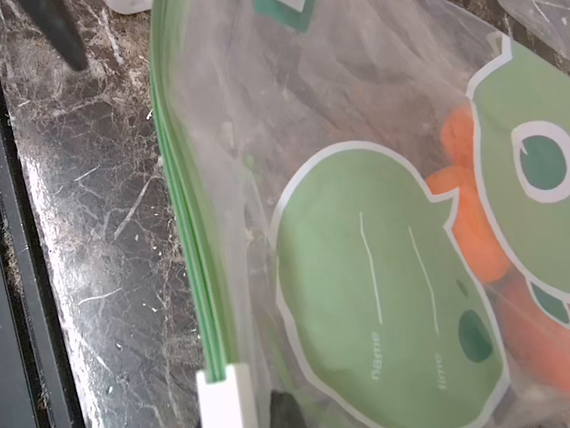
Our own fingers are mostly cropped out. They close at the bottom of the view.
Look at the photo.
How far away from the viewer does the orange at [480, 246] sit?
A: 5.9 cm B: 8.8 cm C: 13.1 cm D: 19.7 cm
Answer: D
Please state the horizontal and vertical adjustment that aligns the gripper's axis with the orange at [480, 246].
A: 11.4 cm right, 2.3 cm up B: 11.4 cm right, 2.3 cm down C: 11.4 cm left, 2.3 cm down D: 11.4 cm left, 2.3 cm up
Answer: B
